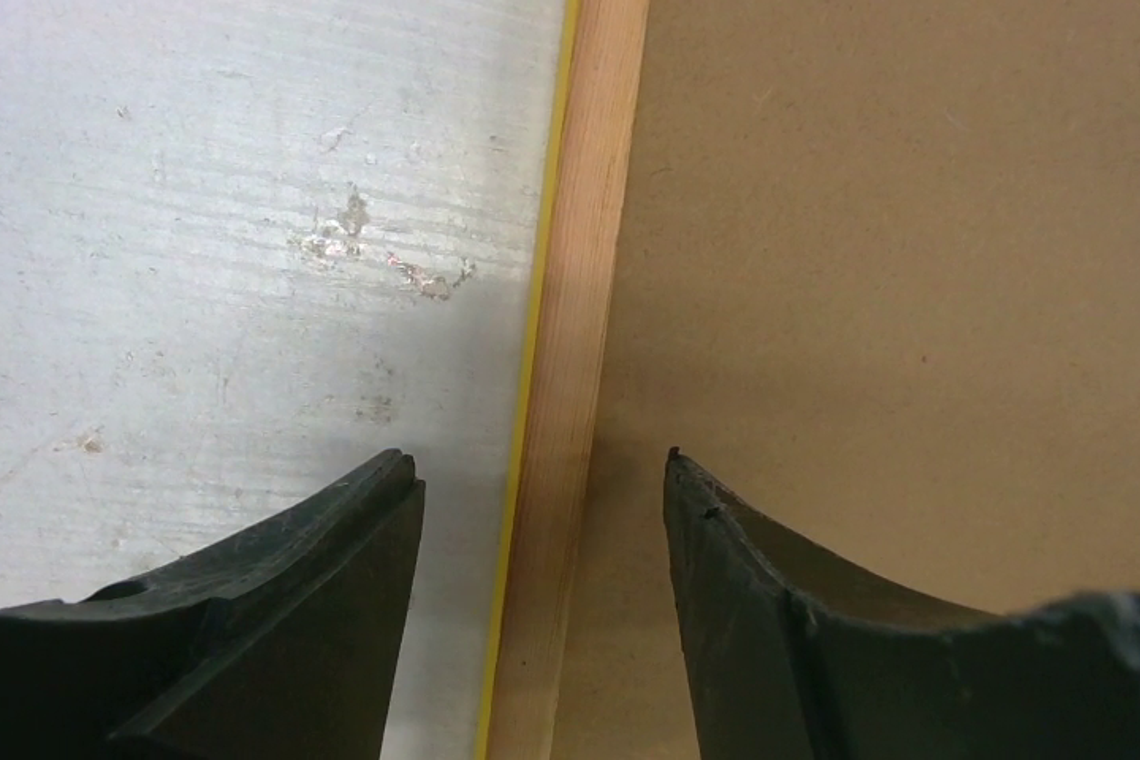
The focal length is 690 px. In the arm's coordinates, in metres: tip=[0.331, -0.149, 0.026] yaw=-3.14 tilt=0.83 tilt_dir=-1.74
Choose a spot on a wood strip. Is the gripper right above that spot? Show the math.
Wood strip: pixel (553, 518)
Spot straight below the gripper: (534, 461)
Offset right in the picture ~ 0.005 m
Offset up in the picture ~ -0.014 m
Picture right, in the arm's axes = (cos(yaw), sin(yaw)) = (cos(-3.14), sin(-3.14)) = (-1.000, -0.002)
Picture up, in the arm's axes = (-sin(yaw), cos(yaw)) = (0.002, -1.000)
Move = offset right * picture right + offset up * picture up = 0.005 * (-1.000, -0.002) + (-0.014) * (0.002, -1.000) = (-0.005, 0.014) m
Goal = tip + move = (0.331, -0.149) + (-0.005, 0.014) = (0.326, -0.135) m
Length of the move = sqrt((-0.005)**2 + 0.014**2) = 0.015 m
Lined up (within 0.02 m)? 0.015 < 0.02, so yes
